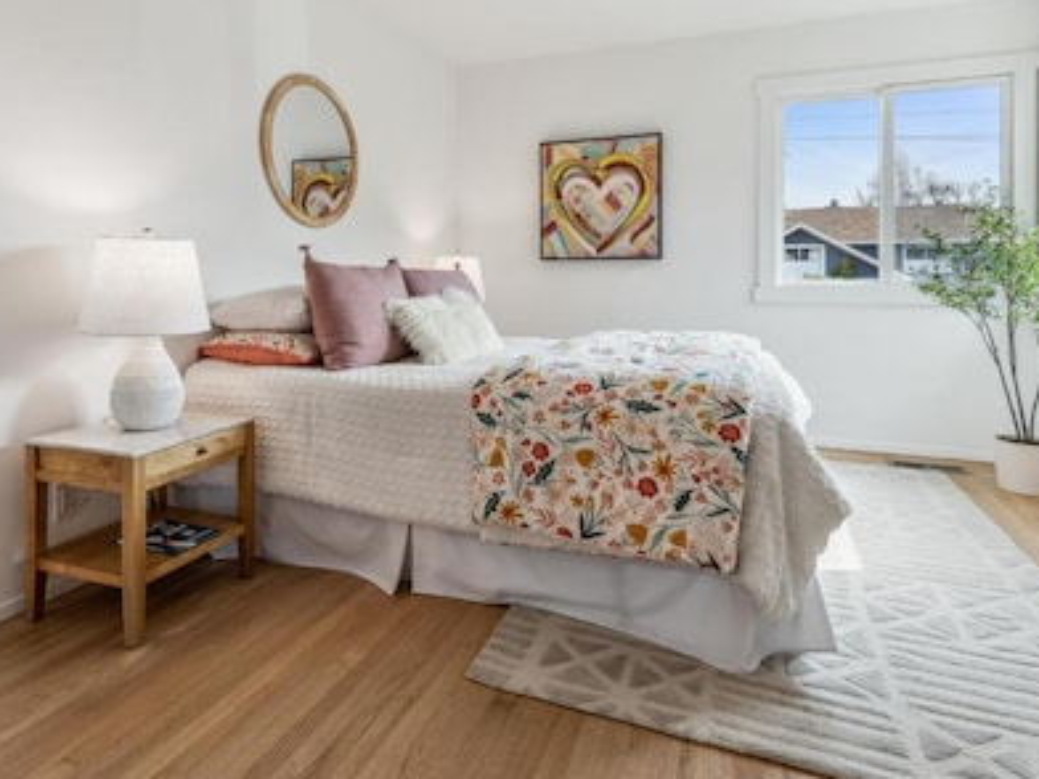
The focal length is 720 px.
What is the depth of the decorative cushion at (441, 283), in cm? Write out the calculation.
Endpoints: (403, 281), (478, 286)
Physical size ≈ 34.5 cm
Apparent size = sqrt((478 - 403)^2 + (286 - 281)^2) = 75 px
Distance from the camera = focal length * physical size / apparent size = 720 * 34.5 / 75 = 331.2 cm
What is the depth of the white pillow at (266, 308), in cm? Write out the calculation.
Endpoints: (209, 308), (308, 308)
Physical size ≈ 37.2 cm
Apparent size = 308 - 209 = 99 px
Distance from the camera = focal length * physical size / apparent size = 720 * 37.2 / 99 = 270.5 cm
